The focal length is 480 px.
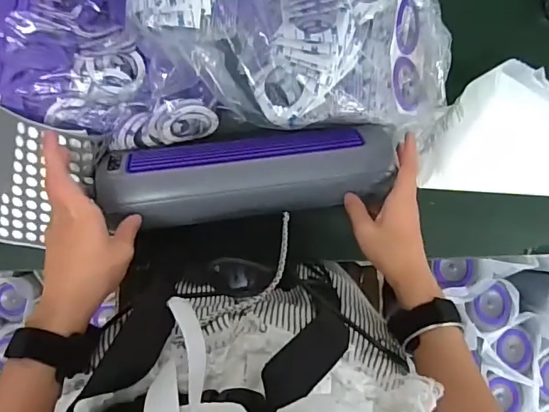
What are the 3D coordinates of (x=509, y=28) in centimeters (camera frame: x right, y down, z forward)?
(30.7, -23.2, 61.6)

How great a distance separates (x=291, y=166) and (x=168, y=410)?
1.022 ft

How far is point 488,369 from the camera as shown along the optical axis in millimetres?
719

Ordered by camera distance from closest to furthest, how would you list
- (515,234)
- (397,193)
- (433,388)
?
(433,388), (397,193), (515,234)

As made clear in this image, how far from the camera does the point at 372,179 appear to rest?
1.710ft

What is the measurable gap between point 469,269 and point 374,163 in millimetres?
308

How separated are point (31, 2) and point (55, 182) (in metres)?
0.21

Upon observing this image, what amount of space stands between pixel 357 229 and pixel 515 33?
0.37 m

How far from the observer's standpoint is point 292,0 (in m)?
0.50

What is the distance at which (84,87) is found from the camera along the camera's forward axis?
19.99 inches

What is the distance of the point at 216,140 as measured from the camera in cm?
55.7

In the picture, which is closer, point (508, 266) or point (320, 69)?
point (320, 69)

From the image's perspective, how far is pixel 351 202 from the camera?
0.51 m

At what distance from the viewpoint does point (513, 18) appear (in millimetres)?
610

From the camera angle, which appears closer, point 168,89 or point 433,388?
point 433,388

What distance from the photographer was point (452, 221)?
2.147 feet

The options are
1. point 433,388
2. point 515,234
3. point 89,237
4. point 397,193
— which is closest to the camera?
point 433,388

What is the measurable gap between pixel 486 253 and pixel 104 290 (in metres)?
0.49

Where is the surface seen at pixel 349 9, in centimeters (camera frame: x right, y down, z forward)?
(7.7, -20.3, 49.2)

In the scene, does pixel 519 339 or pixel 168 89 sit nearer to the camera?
pixel 168 89

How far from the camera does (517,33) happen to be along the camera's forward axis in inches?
24.19

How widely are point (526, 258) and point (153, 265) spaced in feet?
1.82

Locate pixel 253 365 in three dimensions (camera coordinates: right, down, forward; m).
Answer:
(-0.015, 0.111, 0.333)
